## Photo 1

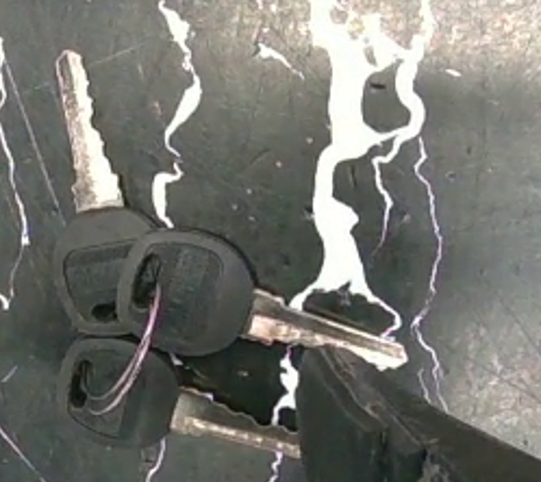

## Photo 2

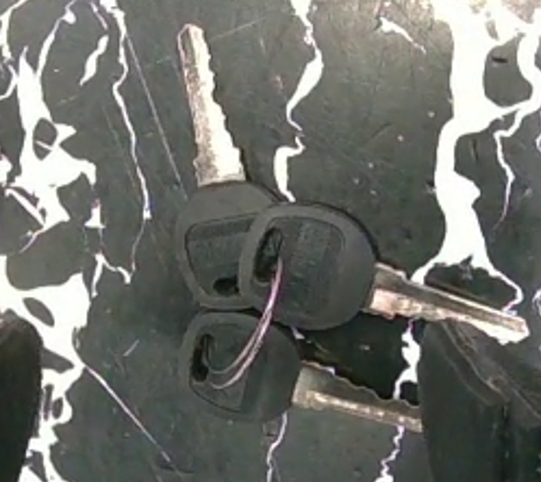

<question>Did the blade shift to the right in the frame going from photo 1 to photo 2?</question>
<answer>yes</answer>
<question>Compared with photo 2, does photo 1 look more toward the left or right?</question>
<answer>right</answer>
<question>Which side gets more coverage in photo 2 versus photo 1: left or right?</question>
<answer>left</answer>
